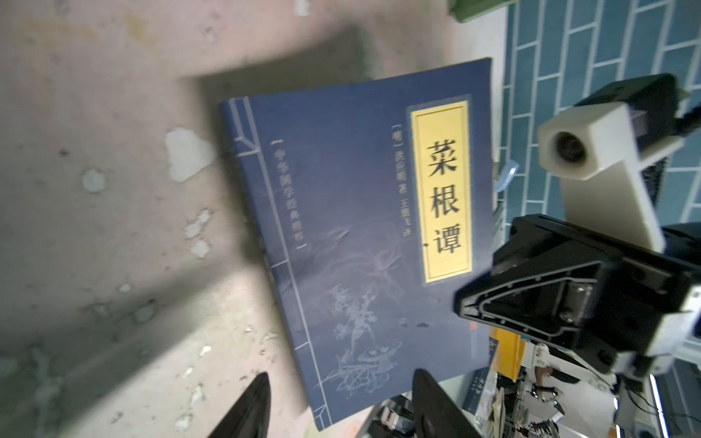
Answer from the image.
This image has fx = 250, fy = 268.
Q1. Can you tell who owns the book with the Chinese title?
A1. No, the photo can't show that.

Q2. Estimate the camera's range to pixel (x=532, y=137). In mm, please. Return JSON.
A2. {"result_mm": 567}

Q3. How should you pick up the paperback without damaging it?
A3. Grip it gently but firmly near the spine so the cover and pages don't bend or crease.

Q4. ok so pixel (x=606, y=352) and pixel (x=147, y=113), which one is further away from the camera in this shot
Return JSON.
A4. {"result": "pixel (x=606, y=352)"}

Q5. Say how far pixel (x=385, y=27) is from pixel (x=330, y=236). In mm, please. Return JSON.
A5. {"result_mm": 173}

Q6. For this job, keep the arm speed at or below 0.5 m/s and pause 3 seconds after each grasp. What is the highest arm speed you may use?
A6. 0.5 m/s.

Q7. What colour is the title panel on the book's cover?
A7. Yellow.

